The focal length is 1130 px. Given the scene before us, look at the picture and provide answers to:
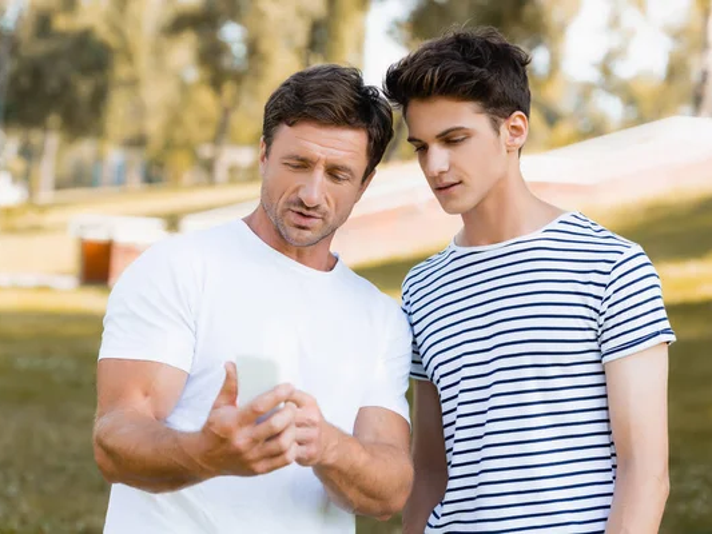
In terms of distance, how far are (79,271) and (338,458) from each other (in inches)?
895

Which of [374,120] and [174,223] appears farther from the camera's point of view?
[174,223]

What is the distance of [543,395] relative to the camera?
2.89 meters

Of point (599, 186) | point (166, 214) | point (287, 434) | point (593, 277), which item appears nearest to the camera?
point (287, 434)

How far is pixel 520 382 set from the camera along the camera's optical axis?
293 centimetres

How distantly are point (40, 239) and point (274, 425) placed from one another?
34.8m

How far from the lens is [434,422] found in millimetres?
3315

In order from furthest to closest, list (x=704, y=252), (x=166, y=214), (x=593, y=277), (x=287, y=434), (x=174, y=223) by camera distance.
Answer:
1. (x=166, y=214)
2. (x=174, y=223)
3. (x=704, y=252)
4. (x=593, y=277)
5. (x=287, y=434)

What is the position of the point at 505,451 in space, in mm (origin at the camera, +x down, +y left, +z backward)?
(476, -385, -2917)

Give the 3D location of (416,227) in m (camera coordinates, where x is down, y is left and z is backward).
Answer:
(-0.69, -1.06, -19.94)

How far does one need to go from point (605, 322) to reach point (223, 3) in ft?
135

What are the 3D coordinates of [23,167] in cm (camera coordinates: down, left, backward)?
(-667, 2231, -7563)

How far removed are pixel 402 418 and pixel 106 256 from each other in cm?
2164

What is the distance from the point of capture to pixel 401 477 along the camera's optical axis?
269cm

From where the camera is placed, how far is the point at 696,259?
51.3 ft

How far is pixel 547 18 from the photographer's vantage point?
28.4 m

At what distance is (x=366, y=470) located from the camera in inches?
101

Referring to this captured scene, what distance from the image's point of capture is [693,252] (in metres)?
15.8

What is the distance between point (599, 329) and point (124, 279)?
46.5 inches

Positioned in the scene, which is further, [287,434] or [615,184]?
[615,184]

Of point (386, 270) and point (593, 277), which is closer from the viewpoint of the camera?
point (593, 277)

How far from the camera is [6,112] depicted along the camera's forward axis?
37777 millimetres

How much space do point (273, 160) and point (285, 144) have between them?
0.06m
